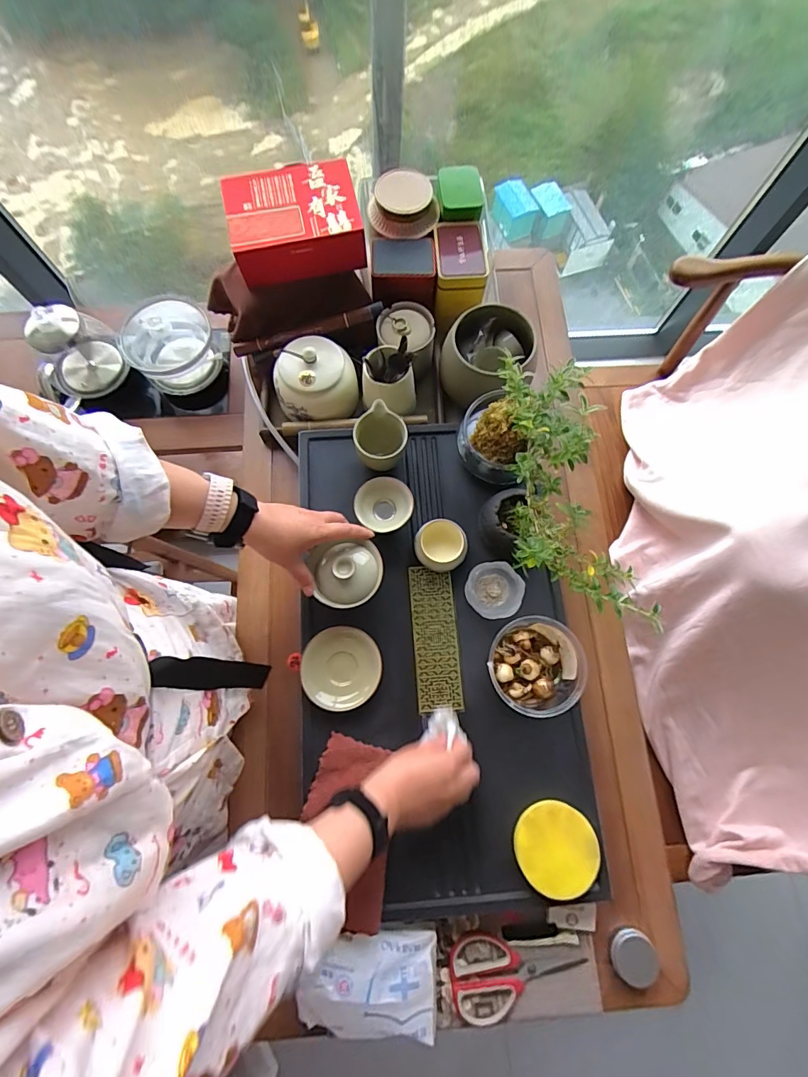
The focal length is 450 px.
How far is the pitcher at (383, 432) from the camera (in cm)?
66.4
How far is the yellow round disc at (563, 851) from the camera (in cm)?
54.7
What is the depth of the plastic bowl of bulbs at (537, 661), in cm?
57.1
